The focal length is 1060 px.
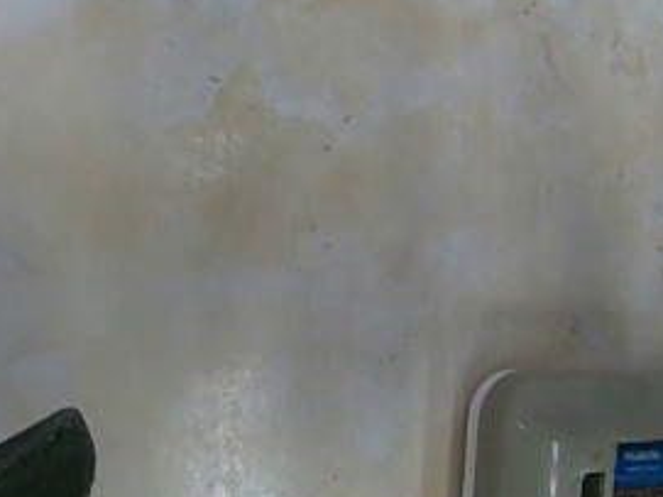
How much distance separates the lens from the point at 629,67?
241mm

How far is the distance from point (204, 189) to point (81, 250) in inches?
0.95

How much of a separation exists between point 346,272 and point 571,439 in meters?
0.057

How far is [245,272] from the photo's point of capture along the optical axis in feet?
0.644

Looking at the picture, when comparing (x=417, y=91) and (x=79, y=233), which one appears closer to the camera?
(x=79, y=233)

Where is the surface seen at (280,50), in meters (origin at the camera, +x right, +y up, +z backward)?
(-0.009, 0.036, -0.197)

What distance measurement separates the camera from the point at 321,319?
0.671ft

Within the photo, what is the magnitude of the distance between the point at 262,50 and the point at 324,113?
17mm

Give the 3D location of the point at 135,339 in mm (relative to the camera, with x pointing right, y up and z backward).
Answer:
(-34, -16, -187)

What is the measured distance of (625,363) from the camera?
0.803 feet

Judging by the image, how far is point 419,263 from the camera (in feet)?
0.704

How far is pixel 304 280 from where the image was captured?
20.2 cm

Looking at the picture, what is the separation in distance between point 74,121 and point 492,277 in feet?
0.305

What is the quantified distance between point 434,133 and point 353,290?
0.119 ft

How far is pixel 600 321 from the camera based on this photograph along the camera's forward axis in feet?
0.789

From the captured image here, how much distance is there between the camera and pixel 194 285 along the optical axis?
0.191m

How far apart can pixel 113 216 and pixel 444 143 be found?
7.0 centimetres

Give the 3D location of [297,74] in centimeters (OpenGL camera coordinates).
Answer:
(-0.6, 3.2, -19.9)

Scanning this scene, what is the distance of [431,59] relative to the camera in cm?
21.4
